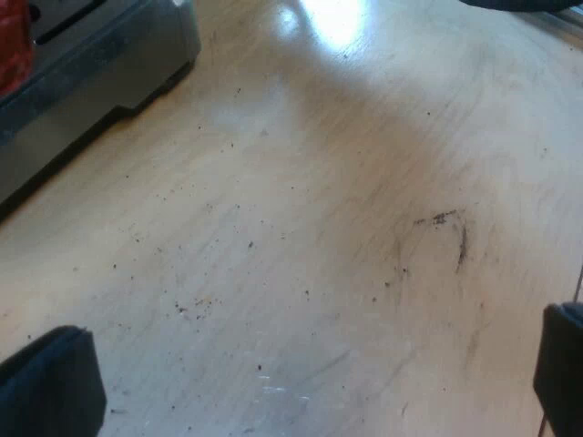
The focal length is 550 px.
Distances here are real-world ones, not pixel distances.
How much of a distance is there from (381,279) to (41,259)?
0.171 m

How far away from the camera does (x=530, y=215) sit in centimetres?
34.7

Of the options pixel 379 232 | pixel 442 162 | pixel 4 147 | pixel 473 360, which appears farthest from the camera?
pixel 442 162

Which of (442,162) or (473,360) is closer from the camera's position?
(473,360)

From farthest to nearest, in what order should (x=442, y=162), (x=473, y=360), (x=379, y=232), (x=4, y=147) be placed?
1. (x=442, y=162)
2. (x=379, y=232)
3. (x=473, y=360)
4. (x=4, y=147)

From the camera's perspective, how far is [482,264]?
0.318 meters

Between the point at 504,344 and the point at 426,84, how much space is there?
20.1 cm

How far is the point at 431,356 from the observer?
0.278 m

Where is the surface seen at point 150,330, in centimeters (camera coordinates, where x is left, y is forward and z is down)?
(6.8, 25.6, 4.6)

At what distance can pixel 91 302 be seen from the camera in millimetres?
257

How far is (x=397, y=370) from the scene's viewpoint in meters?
0.270

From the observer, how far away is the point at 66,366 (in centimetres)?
10.5

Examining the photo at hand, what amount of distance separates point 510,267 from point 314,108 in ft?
0.515

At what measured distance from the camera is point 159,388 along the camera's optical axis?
242 millimetres

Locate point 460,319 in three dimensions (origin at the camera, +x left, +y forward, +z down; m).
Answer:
(-0.086, 0.294, 0.046)

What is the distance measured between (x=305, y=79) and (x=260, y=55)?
0.035 meters

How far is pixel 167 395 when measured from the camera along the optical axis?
0.241m

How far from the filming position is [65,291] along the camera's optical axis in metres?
0.258

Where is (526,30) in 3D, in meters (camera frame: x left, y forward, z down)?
(-0.191, 0.469, -0.170)

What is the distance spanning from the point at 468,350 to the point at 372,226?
0.085 metres

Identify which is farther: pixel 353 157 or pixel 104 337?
pixel 353 157

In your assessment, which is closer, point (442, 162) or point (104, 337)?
point (104, 337)

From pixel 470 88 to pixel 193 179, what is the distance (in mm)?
224
